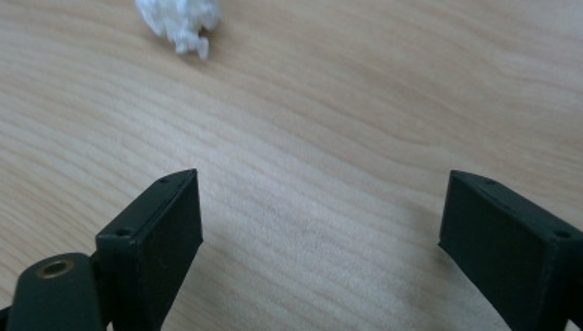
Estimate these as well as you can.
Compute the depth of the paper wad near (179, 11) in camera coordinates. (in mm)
134 millimeters

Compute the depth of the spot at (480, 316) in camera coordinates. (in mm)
106 millimeters

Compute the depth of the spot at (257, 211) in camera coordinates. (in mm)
122 millimeters

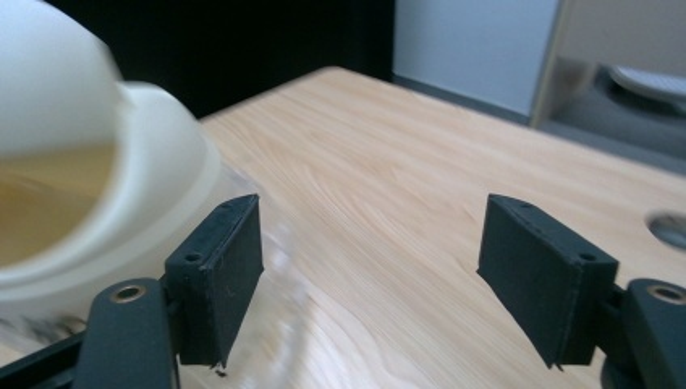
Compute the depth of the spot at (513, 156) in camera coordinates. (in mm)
406 millimeters

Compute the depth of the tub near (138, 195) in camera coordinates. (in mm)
149 millimeters

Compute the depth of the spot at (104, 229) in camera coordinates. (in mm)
143 millimeters

